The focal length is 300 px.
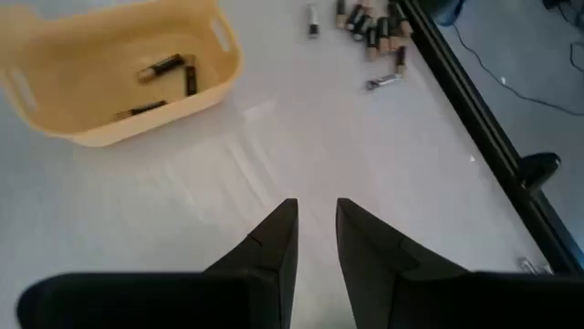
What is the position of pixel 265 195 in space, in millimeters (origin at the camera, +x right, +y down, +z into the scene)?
(-25, 28, 281)

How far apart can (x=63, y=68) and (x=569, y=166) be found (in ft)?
7.932

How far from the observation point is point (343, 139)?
0.321 m

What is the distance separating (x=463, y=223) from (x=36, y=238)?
16.17 inches

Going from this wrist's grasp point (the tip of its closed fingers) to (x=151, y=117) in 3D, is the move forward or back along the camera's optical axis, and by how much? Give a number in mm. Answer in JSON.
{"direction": "forward", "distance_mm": 110}

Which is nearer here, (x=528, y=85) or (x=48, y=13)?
(x=48, y=13)

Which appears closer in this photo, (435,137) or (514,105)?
(435,137)

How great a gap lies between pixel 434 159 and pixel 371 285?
0.320 meters

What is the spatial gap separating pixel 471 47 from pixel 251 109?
1.973 meters

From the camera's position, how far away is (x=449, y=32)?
1.759m

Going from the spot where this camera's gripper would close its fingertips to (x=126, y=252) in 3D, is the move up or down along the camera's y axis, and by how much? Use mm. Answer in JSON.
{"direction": "down", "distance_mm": 51}

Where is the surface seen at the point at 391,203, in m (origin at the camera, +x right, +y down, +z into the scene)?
(0.107, 0.041, 0.320)

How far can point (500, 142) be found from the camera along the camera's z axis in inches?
14.73

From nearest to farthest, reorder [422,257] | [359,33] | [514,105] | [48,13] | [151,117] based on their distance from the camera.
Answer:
[422,257] → [151,117] → [48,13] → [359,33] → [514,105]

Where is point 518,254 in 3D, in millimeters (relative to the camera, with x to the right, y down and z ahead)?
(277, 109, 359)

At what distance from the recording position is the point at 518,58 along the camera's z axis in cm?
189.7

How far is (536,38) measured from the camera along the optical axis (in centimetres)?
199.1

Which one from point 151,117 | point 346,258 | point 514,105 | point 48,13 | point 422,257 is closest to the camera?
point 422,257

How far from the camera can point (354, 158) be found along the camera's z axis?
1.047ft

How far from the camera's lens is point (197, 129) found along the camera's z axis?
0.275m

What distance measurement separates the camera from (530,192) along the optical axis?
1.187ft

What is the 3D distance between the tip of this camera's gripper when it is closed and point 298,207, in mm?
180

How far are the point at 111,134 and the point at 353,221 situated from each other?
0.205m

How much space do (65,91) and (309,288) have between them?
0.889 ft

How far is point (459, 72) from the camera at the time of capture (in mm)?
377

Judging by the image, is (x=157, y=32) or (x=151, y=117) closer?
(x=151, y=117)

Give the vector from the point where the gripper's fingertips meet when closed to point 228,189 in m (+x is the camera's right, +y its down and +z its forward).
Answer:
(-0.069, 0.004, 0.162)
